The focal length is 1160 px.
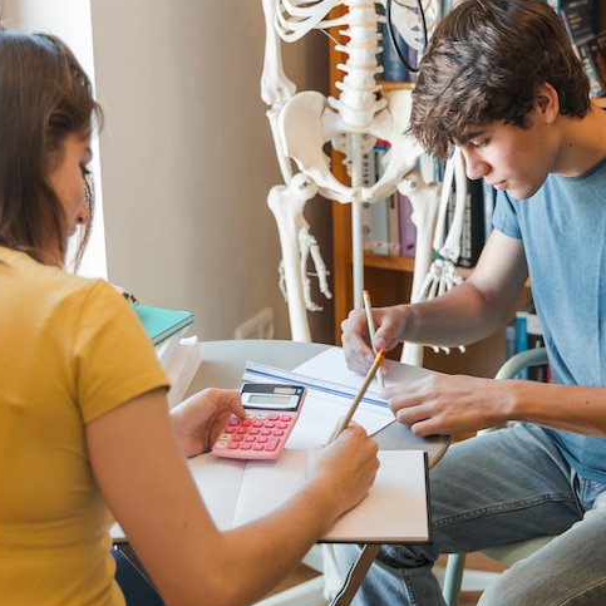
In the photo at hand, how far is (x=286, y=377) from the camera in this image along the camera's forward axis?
5.26 ft

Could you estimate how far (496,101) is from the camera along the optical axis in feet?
4.99

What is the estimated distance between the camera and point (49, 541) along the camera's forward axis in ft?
3.26

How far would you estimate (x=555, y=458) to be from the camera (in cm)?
172

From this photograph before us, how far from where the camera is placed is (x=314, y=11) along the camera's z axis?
81.5 inches

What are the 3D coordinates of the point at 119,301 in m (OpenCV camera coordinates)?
(-0.15, 0.00, 0.97)

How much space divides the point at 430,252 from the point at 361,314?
521 millimetres

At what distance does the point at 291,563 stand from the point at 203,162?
144cm

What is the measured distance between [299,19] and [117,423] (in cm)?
149

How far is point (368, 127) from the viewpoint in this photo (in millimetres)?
2127

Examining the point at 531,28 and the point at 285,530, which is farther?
the point at 531,28

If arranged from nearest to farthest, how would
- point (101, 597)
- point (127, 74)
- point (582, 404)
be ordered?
point (101, 597), point (582, 404), point (127, 74)

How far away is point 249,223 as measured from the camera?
8.47 ft

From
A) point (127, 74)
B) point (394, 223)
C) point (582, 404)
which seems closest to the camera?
point (582, 404)

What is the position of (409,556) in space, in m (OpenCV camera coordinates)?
(0.15, 0.35, 1.59)

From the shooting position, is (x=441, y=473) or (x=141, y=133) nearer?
(x=441, y=473)

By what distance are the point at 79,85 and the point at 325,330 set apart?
1.83 m

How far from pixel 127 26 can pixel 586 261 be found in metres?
0.97

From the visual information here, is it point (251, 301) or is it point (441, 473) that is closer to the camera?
point (441, 473)

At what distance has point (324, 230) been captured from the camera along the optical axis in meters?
2.79

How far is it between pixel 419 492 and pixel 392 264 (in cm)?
137

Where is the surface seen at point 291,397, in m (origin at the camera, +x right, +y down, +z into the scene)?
(-0.01, 0.12, 1.48)

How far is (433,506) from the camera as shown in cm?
167
